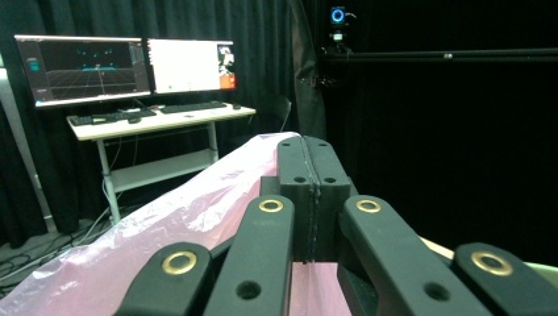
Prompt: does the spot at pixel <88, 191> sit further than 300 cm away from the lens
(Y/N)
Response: N.

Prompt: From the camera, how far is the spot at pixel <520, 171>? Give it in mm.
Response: Approximately 988 mm.

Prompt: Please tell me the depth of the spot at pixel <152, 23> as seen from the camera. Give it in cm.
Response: Approximately 195.6 cm.

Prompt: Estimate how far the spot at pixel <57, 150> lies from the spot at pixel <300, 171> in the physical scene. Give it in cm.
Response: Approximately 212.0 cm.

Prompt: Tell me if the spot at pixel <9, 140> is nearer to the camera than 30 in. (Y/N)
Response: N.

